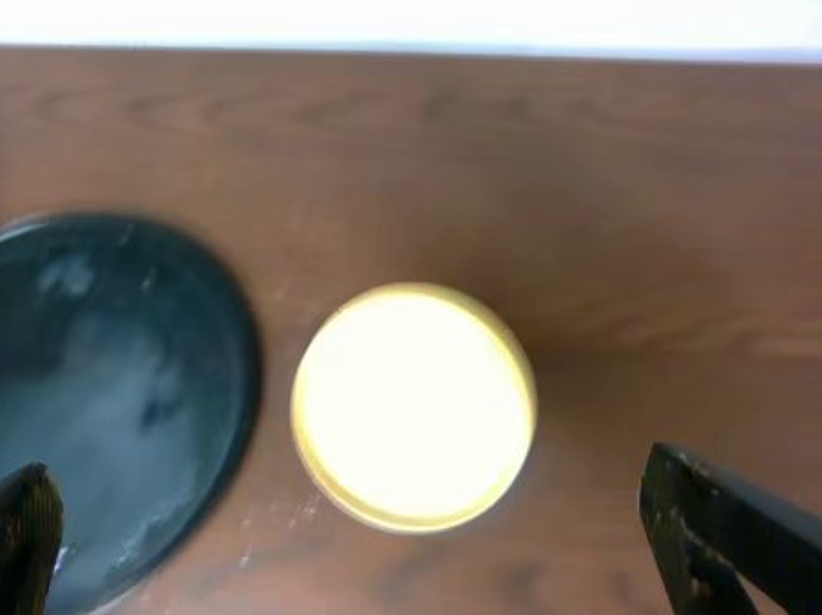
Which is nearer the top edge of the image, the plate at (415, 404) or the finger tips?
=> The plate at (415, 404) is closer to the top edge than the finger tips.
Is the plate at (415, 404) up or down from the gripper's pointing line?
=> It's down in the gripper's frame.
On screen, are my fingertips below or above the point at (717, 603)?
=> In the image, the fingertips are above the point at (717, 603).
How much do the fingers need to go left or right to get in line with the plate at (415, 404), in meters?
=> 0.065 m to the right, more or less.
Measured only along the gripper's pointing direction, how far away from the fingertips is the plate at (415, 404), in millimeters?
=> Around 325 mm to go.
